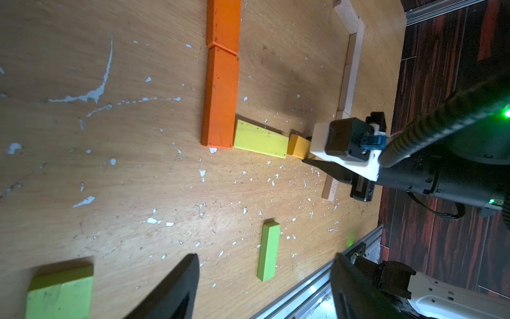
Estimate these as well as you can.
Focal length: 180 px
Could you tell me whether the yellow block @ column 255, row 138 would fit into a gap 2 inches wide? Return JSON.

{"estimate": true}

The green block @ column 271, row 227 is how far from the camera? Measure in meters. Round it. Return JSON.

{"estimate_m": 0.26}

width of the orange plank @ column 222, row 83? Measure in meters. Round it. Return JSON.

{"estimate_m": 0.03}

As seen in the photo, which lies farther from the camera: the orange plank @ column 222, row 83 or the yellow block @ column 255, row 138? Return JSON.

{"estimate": "yellow block"}

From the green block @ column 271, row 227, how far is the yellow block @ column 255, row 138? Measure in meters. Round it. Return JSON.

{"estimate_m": 0.12}

